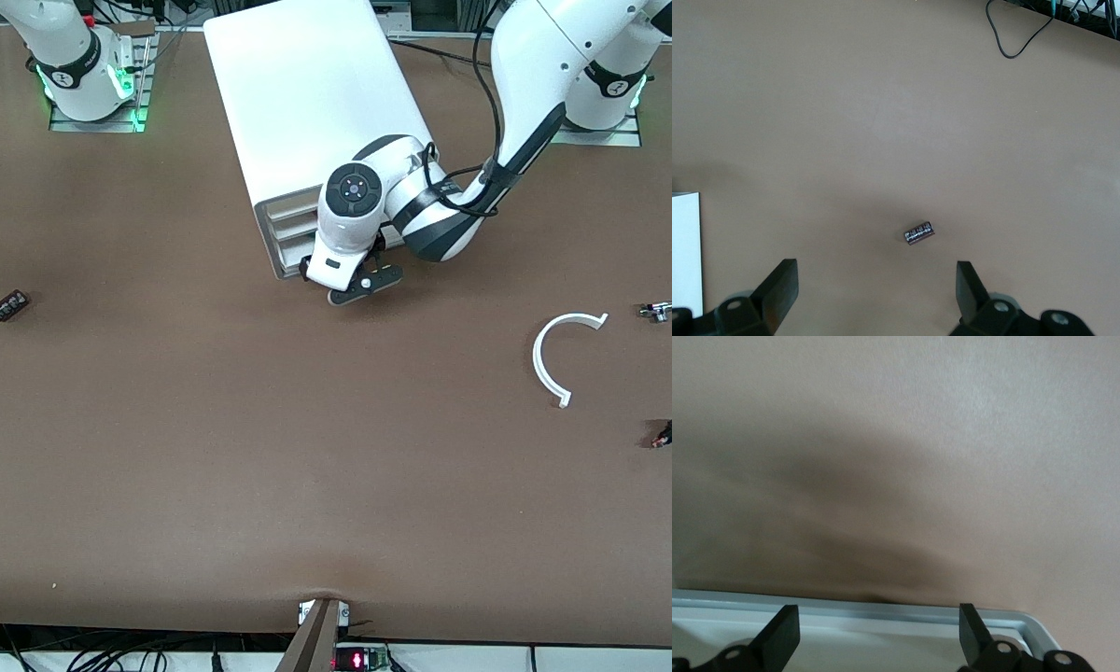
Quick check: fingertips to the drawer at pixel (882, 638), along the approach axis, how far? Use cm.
1.1 centimetres
